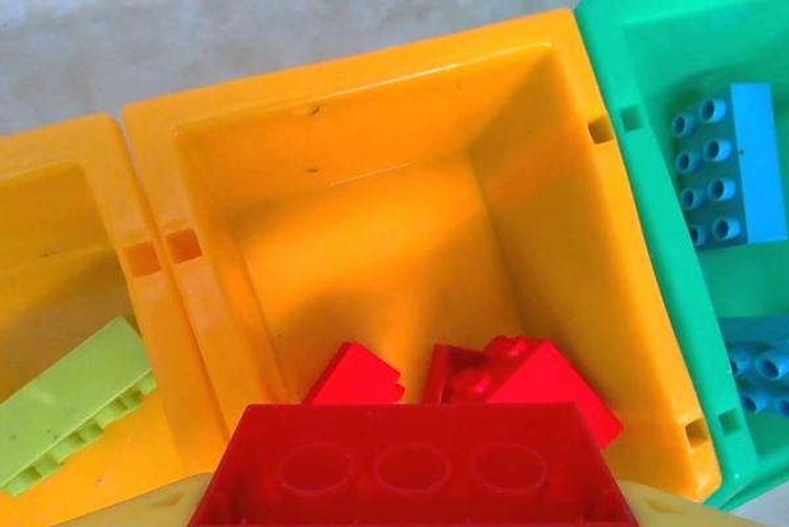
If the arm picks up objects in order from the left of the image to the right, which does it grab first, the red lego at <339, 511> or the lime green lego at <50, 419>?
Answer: the lime green lego
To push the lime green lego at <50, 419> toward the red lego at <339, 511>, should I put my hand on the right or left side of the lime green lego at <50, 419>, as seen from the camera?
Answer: left
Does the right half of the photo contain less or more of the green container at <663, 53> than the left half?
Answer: more
